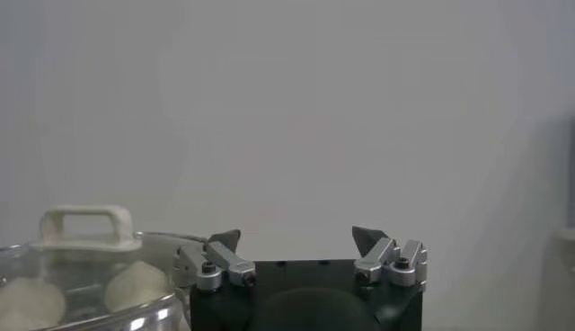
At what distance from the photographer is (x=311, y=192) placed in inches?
23.20

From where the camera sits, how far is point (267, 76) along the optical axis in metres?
0.590

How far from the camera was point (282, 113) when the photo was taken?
594mm

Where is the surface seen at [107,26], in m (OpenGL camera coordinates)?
(-0.376, 0.297, -0.604)

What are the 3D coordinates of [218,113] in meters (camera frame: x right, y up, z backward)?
(-0.143, 0.115, -0.598)

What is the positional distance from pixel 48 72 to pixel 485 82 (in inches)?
34.62

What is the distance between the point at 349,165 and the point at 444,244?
236 mm

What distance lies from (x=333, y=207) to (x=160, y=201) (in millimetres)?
358

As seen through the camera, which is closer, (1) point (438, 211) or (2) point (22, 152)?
(1) point (438, 211)

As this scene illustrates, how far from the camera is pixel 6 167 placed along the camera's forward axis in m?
0.640

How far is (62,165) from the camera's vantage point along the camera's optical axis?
2.060 feet

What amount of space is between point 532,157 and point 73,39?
93.9 cm

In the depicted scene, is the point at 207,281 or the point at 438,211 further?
the point at 438,211

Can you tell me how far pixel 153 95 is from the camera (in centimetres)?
60.4

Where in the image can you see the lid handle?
(86, 227)

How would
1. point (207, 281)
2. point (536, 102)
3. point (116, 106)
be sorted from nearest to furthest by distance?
point (207, 281) < point (536, 102) < point (116, 106)

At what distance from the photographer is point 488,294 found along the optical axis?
560mm

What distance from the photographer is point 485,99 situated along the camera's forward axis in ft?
1.802
